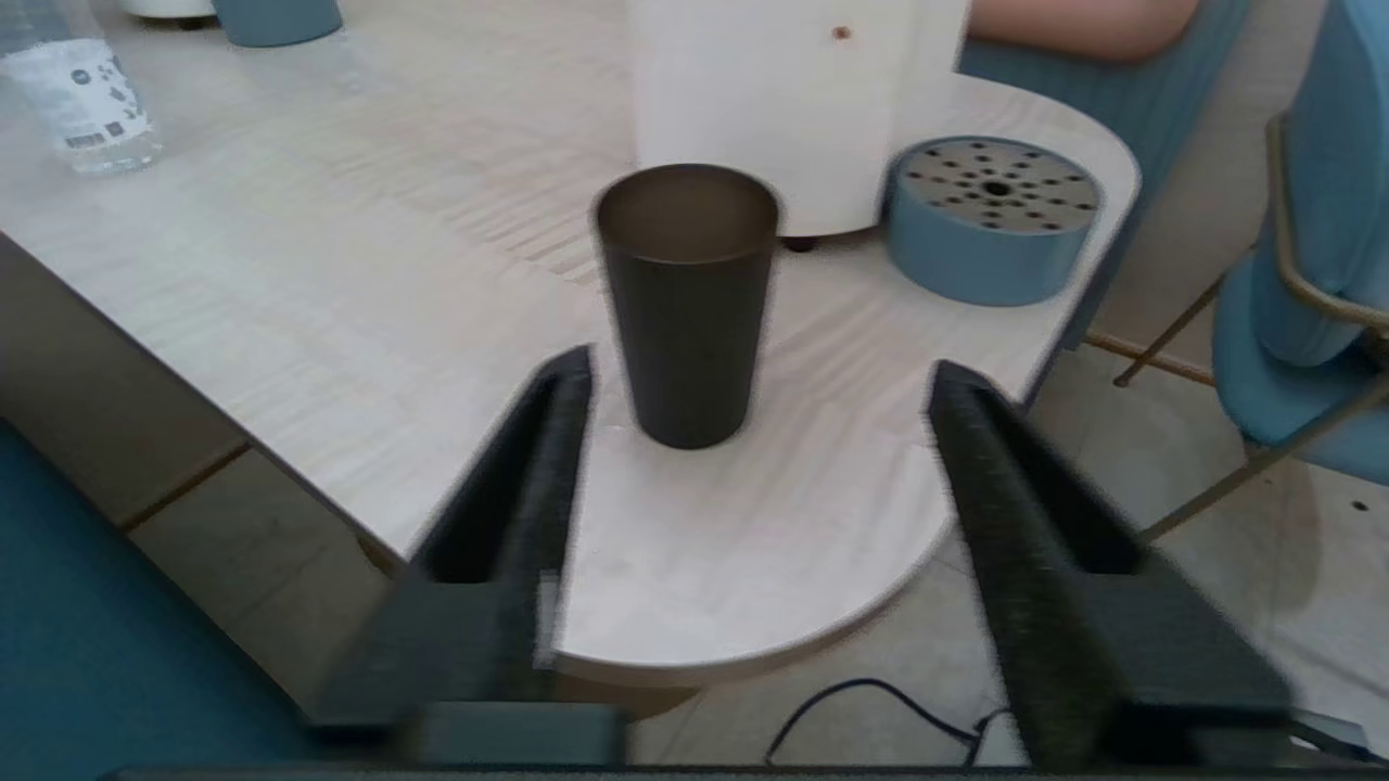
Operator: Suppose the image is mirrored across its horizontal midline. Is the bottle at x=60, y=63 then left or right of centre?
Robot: left
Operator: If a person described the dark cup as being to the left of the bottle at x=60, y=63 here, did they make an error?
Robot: yes
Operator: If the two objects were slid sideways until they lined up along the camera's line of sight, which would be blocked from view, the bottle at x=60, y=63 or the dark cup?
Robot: the bottle
